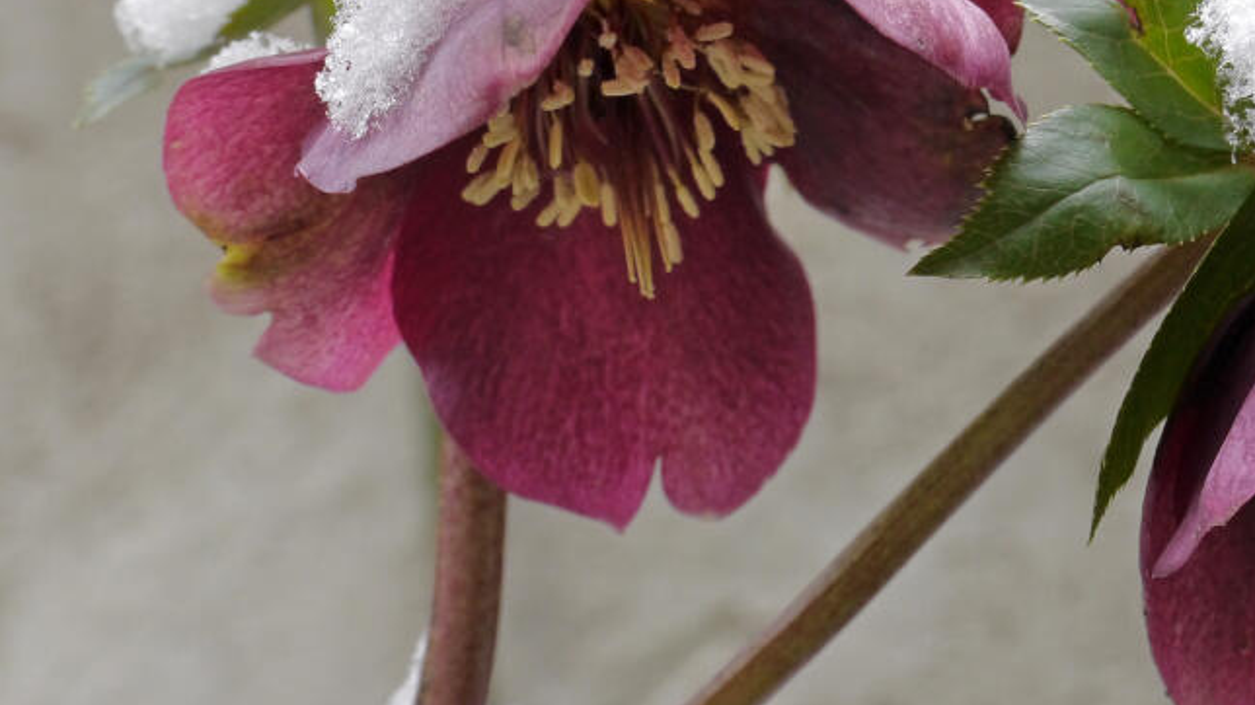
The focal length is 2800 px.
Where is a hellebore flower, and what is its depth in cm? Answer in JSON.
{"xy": [614, 176], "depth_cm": 24.9}
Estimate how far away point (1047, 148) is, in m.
0.220
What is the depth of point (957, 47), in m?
0.208
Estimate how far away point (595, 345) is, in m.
0.249
